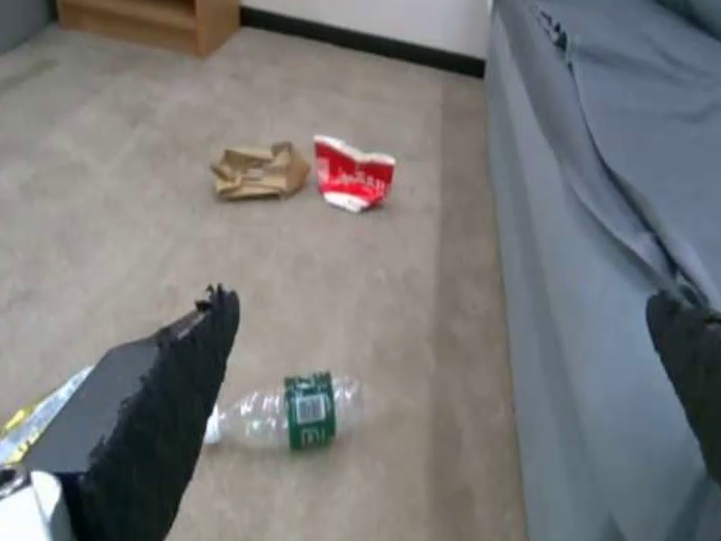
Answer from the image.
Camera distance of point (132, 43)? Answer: About 150.0 centimeters
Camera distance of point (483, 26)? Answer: About 165.4 centimeters
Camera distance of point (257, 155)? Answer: About 96.7 centimeters
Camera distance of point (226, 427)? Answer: About 58.9 centimeters
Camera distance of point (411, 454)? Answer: About 61.9 centimeters
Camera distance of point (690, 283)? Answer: About 31.1 centimeters
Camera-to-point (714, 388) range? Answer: About 9.4 centimeters
